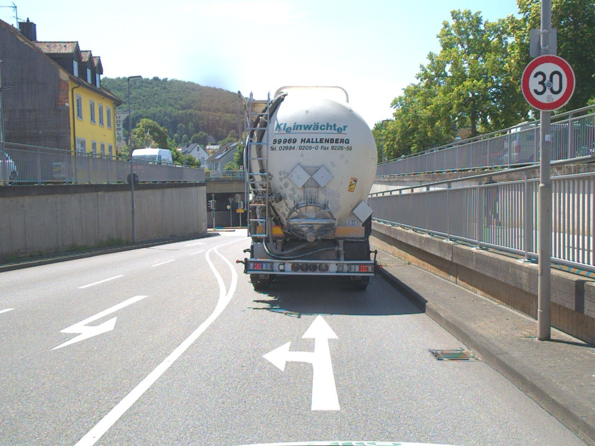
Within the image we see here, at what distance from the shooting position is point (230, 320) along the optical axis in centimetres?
914

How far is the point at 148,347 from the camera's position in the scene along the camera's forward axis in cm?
714

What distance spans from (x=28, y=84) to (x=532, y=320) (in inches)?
1780

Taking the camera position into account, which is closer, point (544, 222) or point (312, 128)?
point (544, 222)

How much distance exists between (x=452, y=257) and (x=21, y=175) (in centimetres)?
1499

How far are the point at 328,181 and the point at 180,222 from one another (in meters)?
35.4

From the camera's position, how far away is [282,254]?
1060cm

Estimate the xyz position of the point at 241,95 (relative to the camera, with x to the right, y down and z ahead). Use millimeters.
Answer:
(-975, -2114, 10472)

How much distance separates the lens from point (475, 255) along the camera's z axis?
10740 millimetres

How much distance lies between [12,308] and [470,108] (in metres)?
26.8

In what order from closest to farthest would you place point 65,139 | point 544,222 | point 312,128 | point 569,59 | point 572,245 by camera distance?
point 569,59, point 572,245, point 544,222, point 312,128, point 65,139

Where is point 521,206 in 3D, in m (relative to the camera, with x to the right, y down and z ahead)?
(3.33, -0.23, 8.81)

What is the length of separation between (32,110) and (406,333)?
4363 cm

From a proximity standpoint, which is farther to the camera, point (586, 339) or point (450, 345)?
point (450, 345)

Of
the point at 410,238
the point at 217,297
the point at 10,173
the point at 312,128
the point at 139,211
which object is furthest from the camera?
the point at 139,211

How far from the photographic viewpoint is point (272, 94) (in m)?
10.9

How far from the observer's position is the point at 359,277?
1253cm

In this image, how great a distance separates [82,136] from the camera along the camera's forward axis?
47797 millimetres

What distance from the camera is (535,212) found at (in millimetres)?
8300

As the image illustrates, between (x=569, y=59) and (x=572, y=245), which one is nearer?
(x=569, y=59)

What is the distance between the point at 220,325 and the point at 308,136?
3.59 metres

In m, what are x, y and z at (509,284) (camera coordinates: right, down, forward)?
(3.29, 0.91, 9.21)

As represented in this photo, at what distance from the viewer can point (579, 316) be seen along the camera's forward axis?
6772 mm
